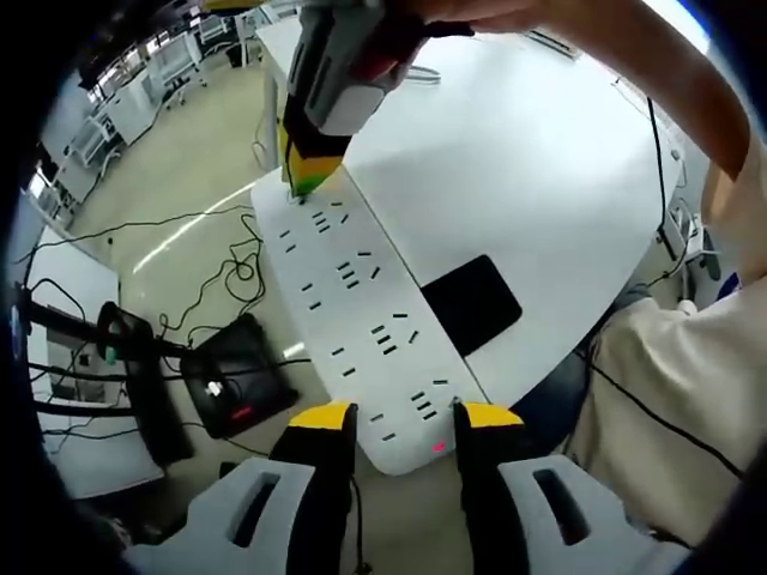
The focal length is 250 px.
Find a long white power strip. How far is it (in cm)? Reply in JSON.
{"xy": [348, 300], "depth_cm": 13.7}
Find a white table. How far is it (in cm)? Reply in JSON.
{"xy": [539, 156], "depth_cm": 21.2}
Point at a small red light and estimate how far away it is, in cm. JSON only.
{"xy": [435, 447], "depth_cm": 11.6}
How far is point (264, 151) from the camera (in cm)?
111.7
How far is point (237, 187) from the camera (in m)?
1.036
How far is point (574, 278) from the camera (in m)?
0.169
